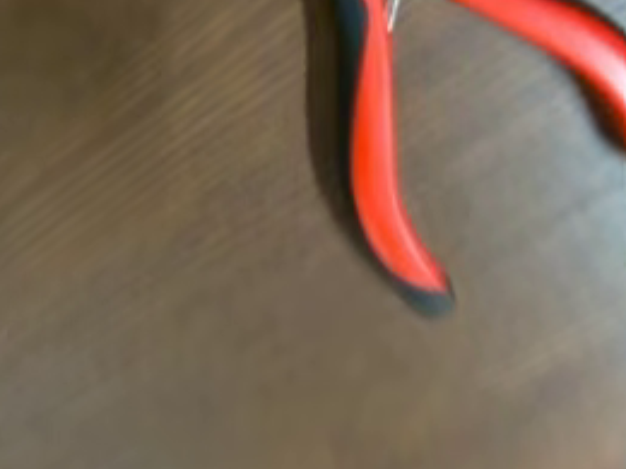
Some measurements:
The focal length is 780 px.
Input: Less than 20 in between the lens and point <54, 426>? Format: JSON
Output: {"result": true}
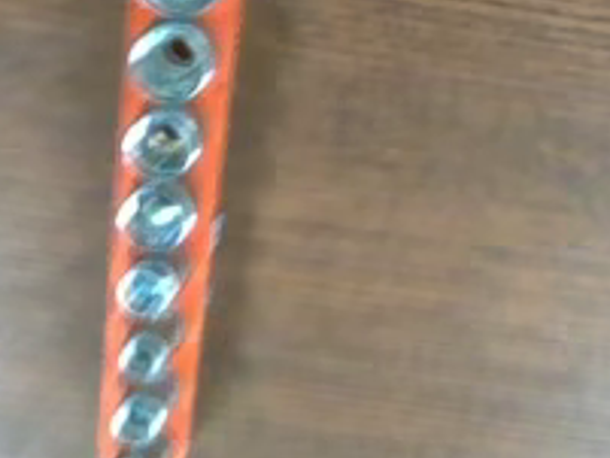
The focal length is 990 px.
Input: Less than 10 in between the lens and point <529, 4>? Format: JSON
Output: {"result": true}
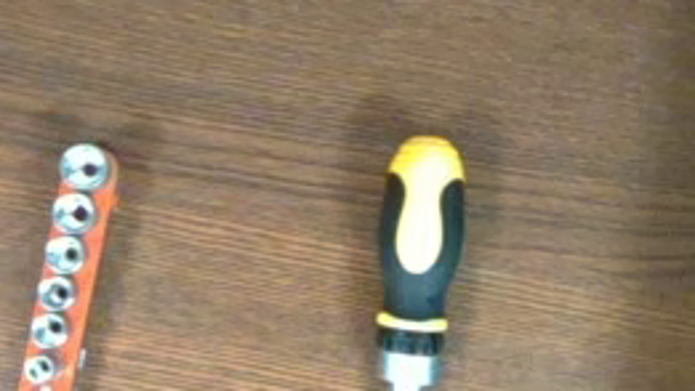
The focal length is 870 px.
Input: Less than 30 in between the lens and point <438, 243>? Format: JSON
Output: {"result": true}
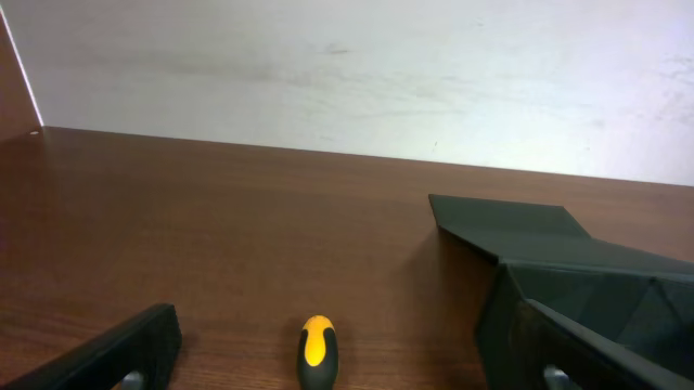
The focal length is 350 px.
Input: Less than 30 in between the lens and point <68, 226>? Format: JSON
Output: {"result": true}
